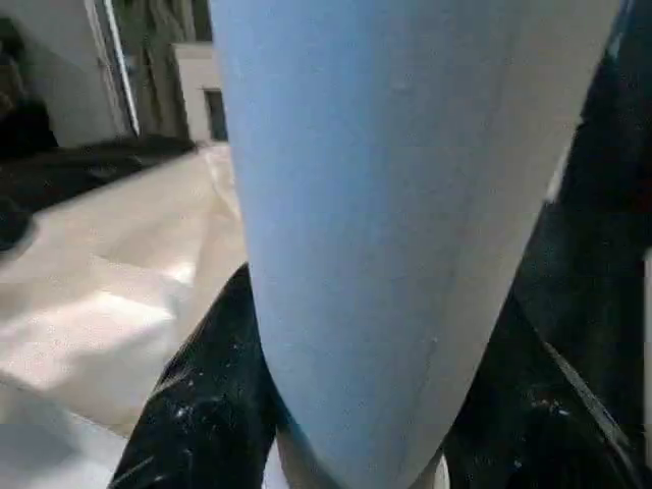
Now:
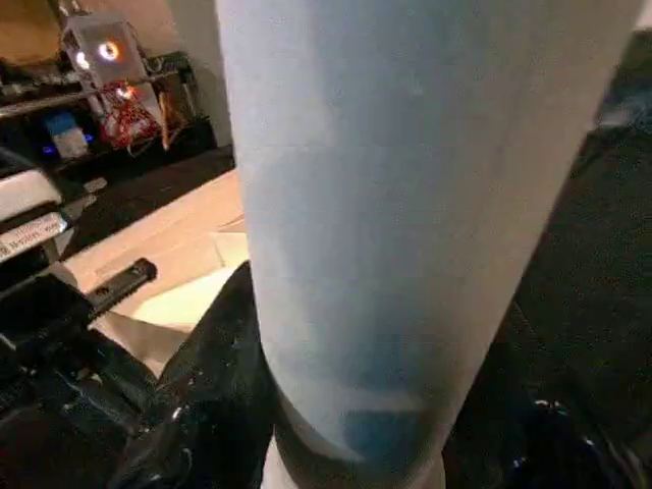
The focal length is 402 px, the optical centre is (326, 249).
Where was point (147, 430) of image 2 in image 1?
on the gripper
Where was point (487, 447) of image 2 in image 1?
on the gripper
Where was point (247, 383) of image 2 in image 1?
on the gripper
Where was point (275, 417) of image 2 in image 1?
on the gripper
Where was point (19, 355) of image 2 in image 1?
out of view
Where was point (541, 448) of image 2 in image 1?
on the gripper
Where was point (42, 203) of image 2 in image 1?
out of view
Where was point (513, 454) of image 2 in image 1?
on the gripper
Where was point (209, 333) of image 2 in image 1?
on the gripper
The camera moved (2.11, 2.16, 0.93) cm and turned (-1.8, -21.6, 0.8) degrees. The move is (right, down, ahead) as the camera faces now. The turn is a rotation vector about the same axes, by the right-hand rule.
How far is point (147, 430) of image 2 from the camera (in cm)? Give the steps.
Same point in image 1: it moves with the camera, so can't triangulate
Depth ≈ 5.8 cm
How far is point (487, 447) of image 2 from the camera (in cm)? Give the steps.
Same point in image 1: it moves with the camera, so can't triangulate
Depth ≈ 7.2 cm
